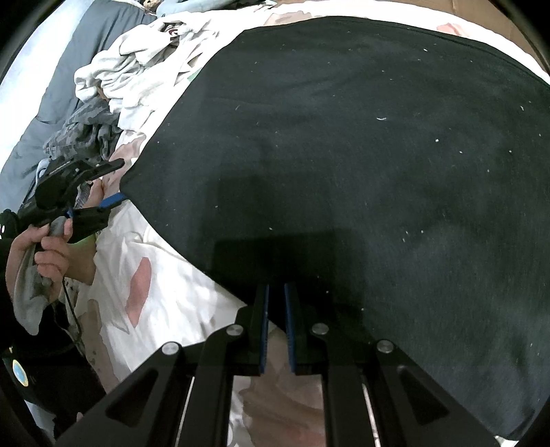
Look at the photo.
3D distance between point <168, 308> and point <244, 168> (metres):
0.13
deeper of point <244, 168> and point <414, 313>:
point <244, 168>
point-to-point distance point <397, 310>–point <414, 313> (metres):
0.01
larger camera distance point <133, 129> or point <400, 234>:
point <133, 129>
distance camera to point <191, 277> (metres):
0.15
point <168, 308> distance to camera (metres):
0.16
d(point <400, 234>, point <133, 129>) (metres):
0.47
